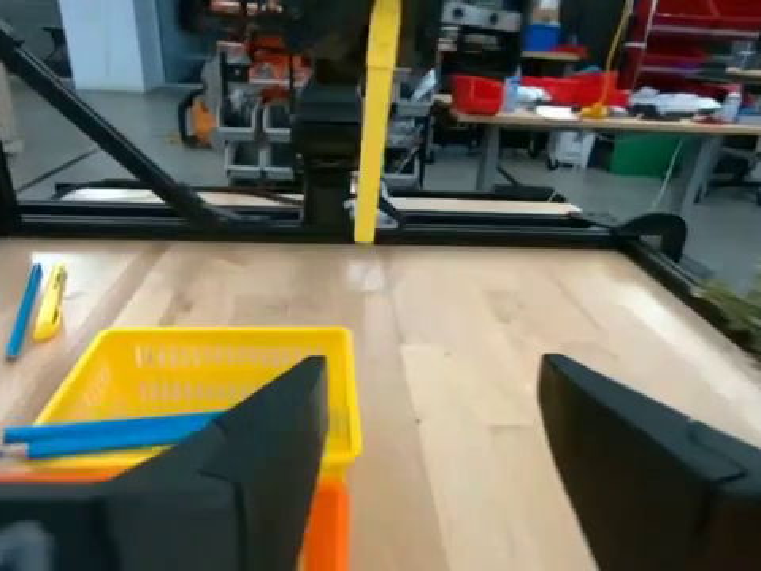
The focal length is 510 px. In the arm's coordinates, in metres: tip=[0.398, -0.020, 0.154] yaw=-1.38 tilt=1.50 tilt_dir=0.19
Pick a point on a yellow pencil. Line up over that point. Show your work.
Yellow pencil: at (51, 310)
Spot straight below the gripper: below the image
Offset right in the image ≈ -0.276 m
Offset up in the image ≈ 0.278 m
Image right, in the arm's axes = (cos(yaw), sin(yaw)) = (cos(-1.38), sin(-1.38)) = (0.190, -0.982)
Image up, in the arm's axes = (-sin(yaw), cos(yaw)) = (0.982, 0.190)
Move = offset right × image right + offset up × image up = -0.276 × (0.190, -0.982) + 0.278 × (0.982, 0.190) = (0.221, 0.324) m
Goal = tip + move = (0.398, -0.020) + (0.221, 0.324) = (0.619, 0.304) m
Distance to move = √(0.221² + 0.324²) = 0.392 m
Lined up before the move (within 0.02 m)? 0.392 ≥ 0.02, so no
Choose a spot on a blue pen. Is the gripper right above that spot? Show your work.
Blue pen: at (16, 341)
Spot straight below the gripper: below the image
Offset right in the image ≈ -0.278 m
Offset up in the image ≈ 0.235 m
Image right, in the arm's axes = (cos(yaw), sin(yaw)) = (cos(-1.38), sin(-1.38)) = (0.190, -0.982)
Image up, in the arm's axes = (-sin(yaw), cos(yaw)) = (0.982, 0.190)
Move = offset right × image right + offset up × image up = -0.278 × (0.190, -0.982) + 0.235 × (0.982, 0.190) = (0.178, 0.318) m
Goal = tip + move = (0.398, -0.020) + (0.178, 0.318) = (0.576, 0.298) m
Distance to move = √(0.178² + 0.318²) = 0.364 m
Lined up (within 0.02 m)? 0.364 ≥ 0.02, so no
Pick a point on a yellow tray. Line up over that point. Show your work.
Yellow tray: at (149, 371)
Spot straight below the gripper: below the image
Offset right in the image ≈ -0.150 m
Offset up in the image ≈ 0.175 m
Image right, in the arm's axes = (cos(yaw), sin(yaw)) = (cos(-1.38), sin(-1.38)) = (0.190, -0.982)
Image up, in the arm's axes = (-sin(yaw), cos(yaw)) = (0.982, 0.190)
Move = offset right × image right + offset up × image up = -0.150 × (0.190, -0.982) + 0.175 × (0.982, 0.190) = (0.143, 0.181) m
Goal = tip + move = (0.398, -0.020) + (0.143, 0.181) = (0.541, 0.161) m
Distance to move = √(0.143² + 0.181²) = 0.231 m
Lined up before the move (within 0.02 m)? 0.231 ≥ 0.02, so no
